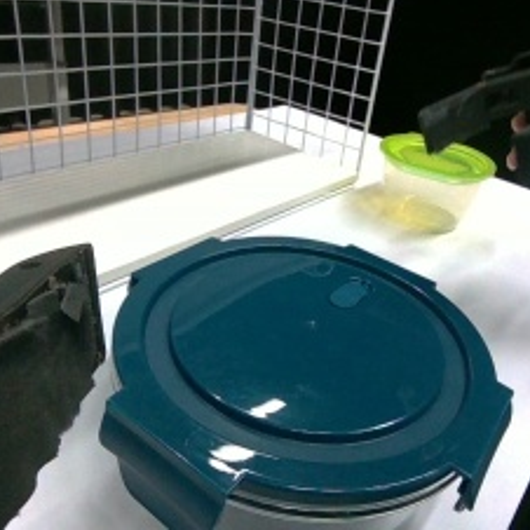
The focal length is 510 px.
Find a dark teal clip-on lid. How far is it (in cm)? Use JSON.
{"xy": [308, 364], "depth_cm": 18.2}
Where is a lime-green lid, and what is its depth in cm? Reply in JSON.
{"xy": [463, 162], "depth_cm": 45.6}
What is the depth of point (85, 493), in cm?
20.0
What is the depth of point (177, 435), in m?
0.149
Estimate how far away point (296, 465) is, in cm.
14.7
